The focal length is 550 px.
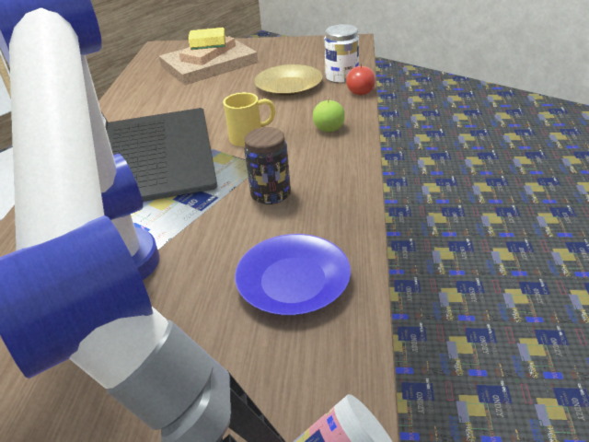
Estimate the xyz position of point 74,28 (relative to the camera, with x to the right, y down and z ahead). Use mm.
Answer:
(-234, -205, 580)

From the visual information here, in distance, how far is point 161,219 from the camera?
95.4cm

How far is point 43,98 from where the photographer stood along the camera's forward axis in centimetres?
48.4

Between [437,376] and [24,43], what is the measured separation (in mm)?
1551

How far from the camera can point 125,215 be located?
0.786 metres

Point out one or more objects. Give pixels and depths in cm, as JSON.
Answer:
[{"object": "jar", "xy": [340, 52], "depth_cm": 128.6}, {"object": "sponge", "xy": [207, 39], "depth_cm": 142.2}, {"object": "box", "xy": [210, 68], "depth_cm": 141.0}, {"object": "mug", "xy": [244, 115], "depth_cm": 109.1}]

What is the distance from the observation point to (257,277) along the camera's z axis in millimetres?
814

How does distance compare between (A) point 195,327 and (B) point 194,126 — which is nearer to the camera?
(A) point 195,327

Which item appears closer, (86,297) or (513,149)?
(86,297)

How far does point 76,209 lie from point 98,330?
9.8cm

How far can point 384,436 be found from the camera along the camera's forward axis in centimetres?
48.4

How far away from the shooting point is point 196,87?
1.378 metres

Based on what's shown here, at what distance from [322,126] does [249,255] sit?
1.325 feet

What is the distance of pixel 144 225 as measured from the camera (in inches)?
37.20

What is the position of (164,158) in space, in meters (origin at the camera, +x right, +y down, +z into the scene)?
(-0.260, -0.124, 1.090)

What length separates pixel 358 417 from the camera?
457 mm

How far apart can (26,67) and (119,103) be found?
860 mm

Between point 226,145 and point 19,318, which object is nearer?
point 19,318
